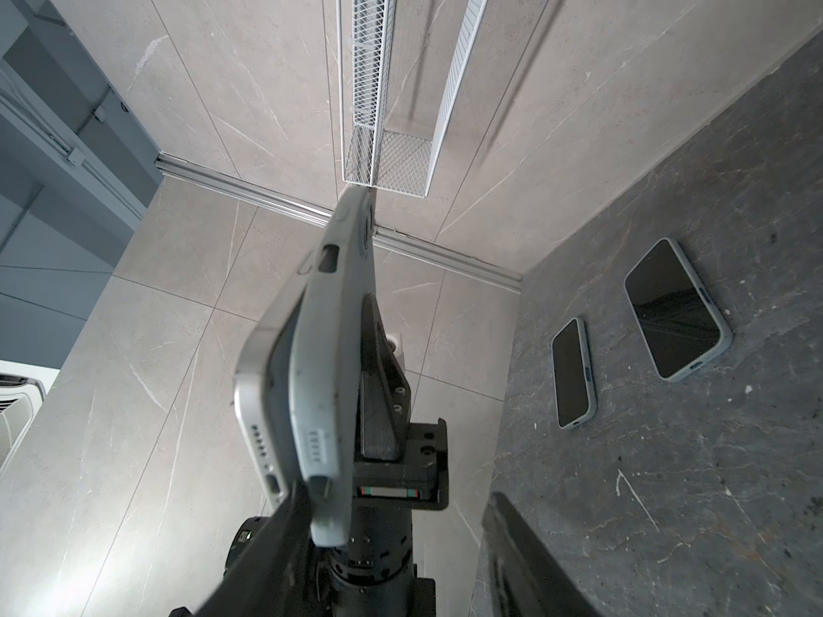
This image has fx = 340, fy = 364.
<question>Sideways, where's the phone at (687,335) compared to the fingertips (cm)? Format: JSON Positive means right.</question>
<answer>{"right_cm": 28.5}</answer>
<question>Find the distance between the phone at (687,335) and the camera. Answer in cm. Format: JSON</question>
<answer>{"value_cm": 33.3}</answer>
